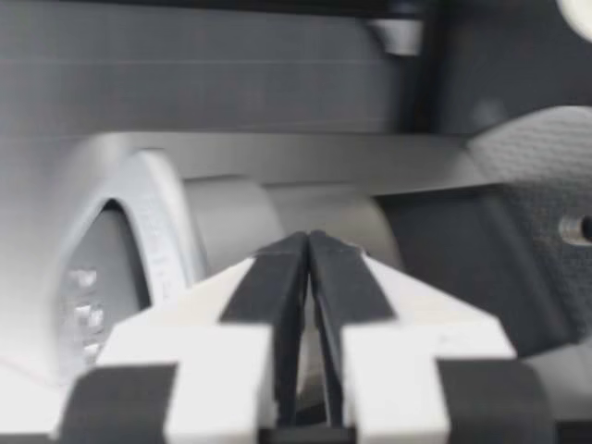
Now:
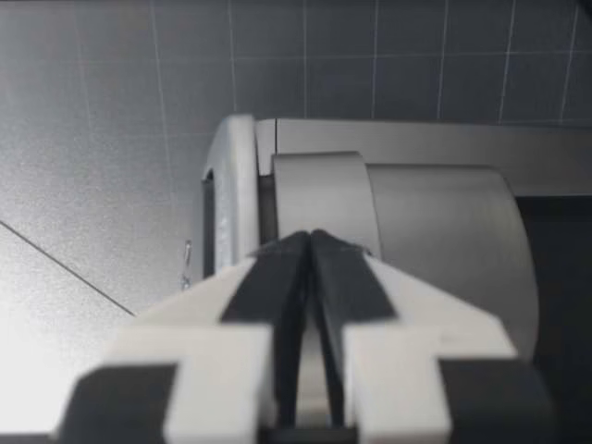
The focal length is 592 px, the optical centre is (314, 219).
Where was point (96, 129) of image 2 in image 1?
out of view
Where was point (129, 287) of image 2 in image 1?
out of view
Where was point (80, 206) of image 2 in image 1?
out of view
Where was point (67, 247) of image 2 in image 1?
out of view
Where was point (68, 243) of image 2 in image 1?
out of view
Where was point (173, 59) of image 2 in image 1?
out of view
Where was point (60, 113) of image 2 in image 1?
out of view
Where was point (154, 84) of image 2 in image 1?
out of view
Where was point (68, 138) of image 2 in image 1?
out of view
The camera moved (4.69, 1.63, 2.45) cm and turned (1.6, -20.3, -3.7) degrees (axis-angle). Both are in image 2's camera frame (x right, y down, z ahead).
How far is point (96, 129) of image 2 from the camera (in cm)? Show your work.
Match in image 1: out of view, so can't triangulate
Depth by eye ≈ 44.9 cm
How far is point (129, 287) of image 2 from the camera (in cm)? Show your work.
Match in image 1: out of view, so can't triangulate
Depth by eye ≈ 48.4 cm
